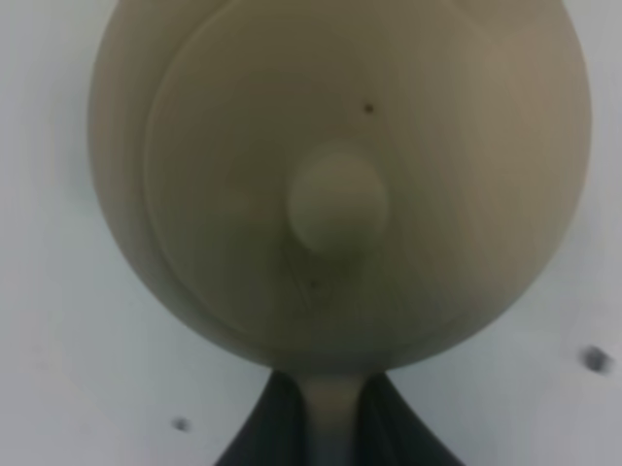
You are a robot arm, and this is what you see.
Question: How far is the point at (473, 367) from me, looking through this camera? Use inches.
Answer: 7.8 inches

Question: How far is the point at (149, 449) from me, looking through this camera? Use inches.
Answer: 10.2 inches

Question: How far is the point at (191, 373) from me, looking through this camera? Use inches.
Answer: 9.5 inches

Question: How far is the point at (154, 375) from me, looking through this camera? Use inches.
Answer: 9.8 inches

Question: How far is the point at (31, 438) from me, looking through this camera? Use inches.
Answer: 11.0 inches

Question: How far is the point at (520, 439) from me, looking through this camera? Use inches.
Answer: 7.8 inches

